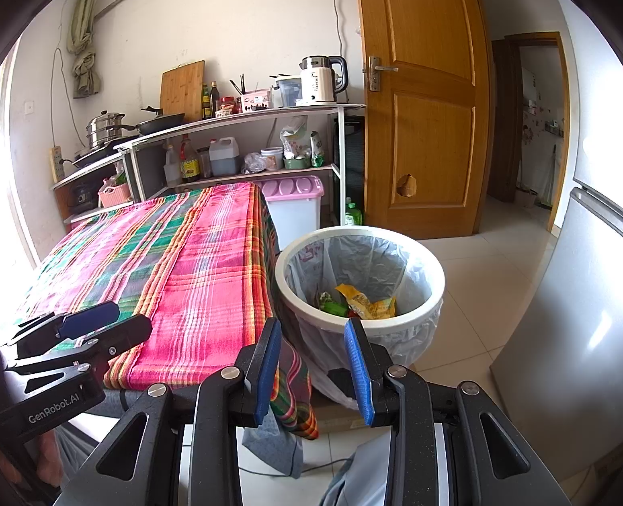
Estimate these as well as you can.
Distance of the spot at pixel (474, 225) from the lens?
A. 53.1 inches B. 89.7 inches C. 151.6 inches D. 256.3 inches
A

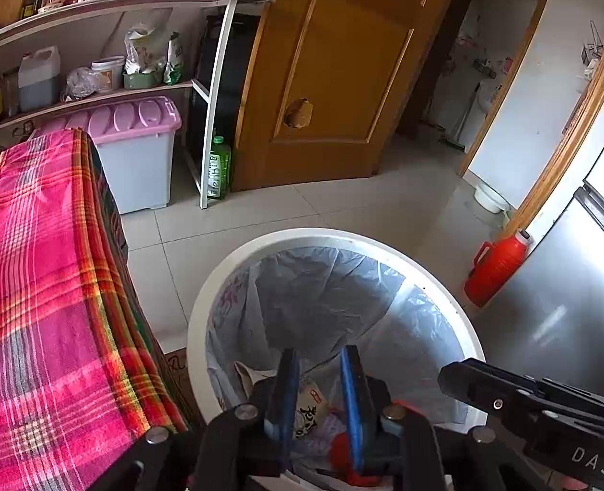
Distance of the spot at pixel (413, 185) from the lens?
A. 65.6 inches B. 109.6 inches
A

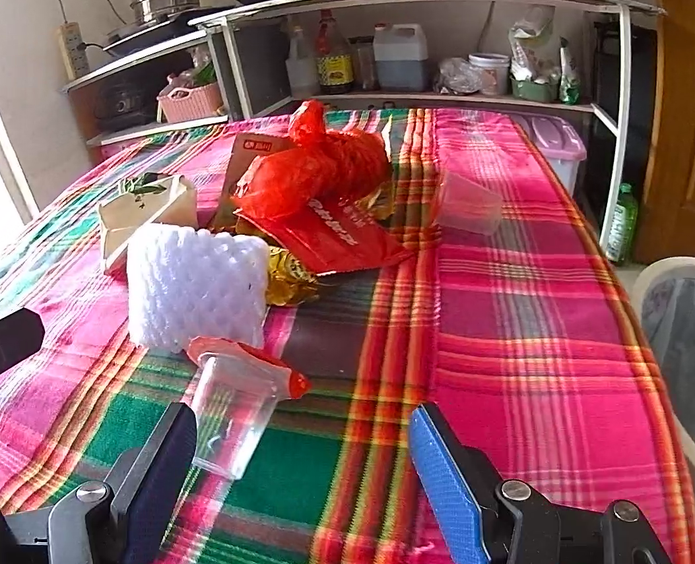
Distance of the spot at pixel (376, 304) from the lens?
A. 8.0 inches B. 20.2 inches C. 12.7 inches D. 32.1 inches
A

